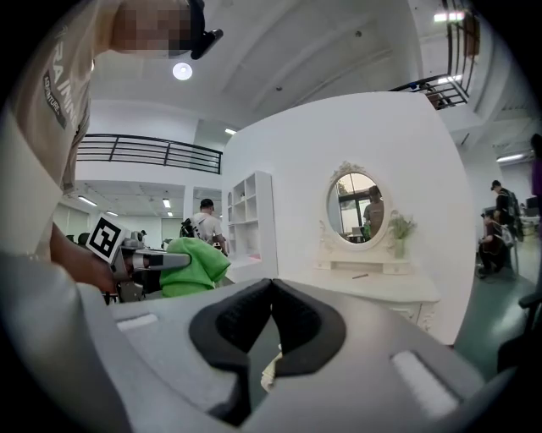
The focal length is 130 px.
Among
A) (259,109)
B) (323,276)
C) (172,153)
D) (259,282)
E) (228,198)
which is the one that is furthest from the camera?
(259,109)

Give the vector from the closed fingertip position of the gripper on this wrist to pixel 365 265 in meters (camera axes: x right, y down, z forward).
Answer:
(0.694, 0.321, 0.663)

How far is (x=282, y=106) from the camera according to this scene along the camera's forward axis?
4160 millimetres

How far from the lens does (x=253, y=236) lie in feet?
6.86

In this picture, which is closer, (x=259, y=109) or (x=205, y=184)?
(x=205, y=184)

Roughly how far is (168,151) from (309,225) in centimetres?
384.4

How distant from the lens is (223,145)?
4116 millimetres

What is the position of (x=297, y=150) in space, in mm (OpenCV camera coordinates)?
(318, -770, 1424)

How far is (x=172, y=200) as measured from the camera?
372.2 centimetres

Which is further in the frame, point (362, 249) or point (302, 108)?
point (302, 108)

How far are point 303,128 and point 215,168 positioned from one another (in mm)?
2994

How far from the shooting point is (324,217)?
1128mm

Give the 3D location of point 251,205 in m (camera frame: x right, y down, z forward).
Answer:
(-0.273, -0.139, 1.794)

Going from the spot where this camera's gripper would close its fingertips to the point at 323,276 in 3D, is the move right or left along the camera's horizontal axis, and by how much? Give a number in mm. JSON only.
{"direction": "right", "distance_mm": 396}

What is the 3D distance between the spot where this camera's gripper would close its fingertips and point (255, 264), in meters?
1.45

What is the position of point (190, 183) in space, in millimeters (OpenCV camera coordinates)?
(-2104, -805, 2946)

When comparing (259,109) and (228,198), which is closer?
(228,198)

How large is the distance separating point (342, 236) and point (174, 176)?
12.101ft

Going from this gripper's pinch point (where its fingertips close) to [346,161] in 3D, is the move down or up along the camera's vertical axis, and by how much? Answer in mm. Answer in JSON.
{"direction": "up", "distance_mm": 524}

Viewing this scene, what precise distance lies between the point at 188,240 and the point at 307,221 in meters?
1.20

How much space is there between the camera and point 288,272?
147.4 cm

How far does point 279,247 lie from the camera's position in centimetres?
163.0

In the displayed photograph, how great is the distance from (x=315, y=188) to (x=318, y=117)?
85.8 cm

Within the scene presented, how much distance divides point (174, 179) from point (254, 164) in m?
2.21

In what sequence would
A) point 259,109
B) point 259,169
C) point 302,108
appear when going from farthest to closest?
1. point 259,109
2. point 259,169
3. point 302,108

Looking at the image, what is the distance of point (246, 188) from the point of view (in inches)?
72.74

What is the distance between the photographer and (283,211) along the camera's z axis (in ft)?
5.23
